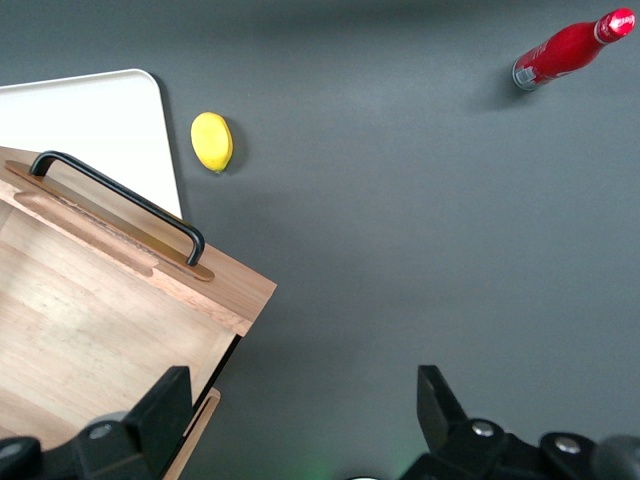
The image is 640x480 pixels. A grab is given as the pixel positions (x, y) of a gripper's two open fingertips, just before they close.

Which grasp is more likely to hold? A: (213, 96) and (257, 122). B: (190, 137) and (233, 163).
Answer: B

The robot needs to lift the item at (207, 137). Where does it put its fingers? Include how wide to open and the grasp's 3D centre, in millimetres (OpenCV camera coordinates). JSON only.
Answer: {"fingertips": [[191, 146], [240, 140]], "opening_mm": 74, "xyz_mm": [-165, -147, 581]}

